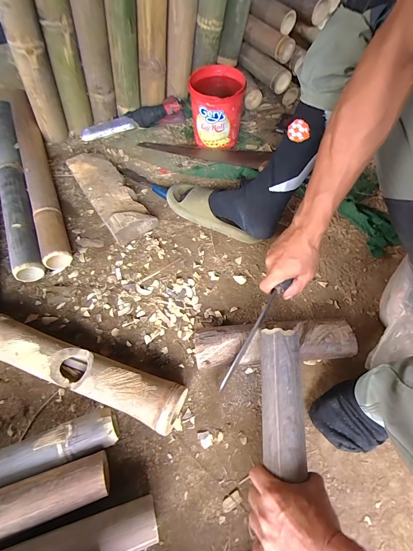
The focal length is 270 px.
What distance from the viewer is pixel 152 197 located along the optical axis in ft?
2.317

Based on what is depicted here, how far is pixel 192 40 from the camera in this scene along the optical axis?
756mm

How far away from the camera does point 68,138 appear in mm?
792

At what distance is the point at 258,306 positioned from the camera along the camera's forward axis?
0.550 metres

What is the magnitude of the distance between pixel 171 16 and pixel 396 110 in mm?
672

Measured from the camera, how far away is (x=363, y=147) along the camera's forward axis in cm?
34.7

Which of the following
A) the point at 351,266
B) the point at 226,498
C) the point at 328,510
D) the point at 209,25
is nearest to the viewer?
the point at 328,510

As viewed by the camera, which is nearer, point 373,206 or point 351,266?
point 351,266

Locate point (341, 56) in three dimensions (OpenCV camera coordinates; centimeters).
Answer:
(19.9, -32.4, 39.8)

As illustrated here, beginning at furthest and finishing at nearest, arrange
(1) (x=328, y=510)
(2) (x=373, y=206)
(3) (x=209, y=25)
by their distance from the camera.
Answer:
(3) (x=209, y=25)
(2) (x=373, y=206)
(1) (x=328, y=510)

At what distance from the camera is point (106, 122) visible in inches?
31.25

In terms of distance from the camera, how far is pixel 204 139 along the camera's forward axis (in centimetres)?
74.9

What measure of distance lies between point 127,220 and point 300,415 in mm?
487

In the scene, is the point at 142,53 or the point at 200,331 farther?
the point at 142,53

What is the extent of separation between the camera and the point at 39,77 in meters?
0.642

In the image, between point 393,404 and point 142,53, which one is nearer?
point 393,404

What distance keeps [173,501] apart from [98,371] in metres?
0.228

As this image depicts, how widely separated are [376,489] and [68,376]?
0.521 metres

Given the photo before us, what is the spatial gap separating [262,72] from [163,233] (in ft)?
1.943

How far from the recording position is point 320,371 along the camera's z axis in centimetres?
48.7

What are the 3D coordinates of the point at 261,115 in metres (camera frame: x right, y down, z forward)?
(0.173, -0.502, 0.846)

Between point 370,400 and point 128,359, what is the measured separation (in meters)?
0.406

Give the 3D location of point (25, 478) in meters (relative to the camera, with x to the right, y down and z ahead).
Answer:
(-0.255, 0.286, 0.379)
